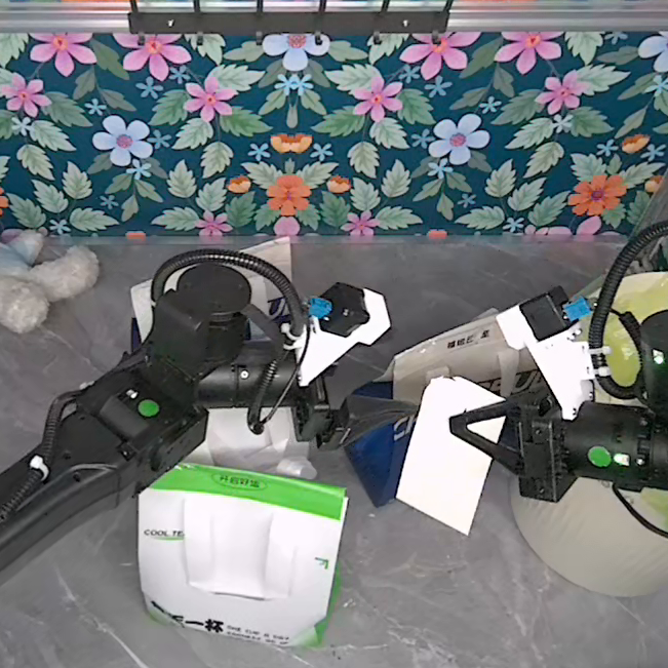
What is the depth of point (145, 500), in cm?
71.2
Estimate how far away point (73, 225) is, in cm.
124.8
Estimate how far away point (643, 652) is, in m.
0.833
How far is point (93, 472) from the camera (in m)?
0.510
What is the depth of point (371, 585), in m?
0.882
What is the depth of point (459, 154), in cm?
114.2
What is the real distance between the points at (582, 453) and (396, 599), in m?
0.412
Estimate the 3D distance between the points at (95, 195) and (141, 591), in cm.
64.4
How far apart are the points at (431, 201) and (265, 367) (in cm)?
69.7
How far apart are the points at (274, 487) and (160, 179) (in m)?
0.634
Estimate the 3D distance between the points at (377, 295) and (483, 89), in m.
0.612
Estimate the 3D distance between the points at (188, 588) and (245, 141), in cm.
64.5
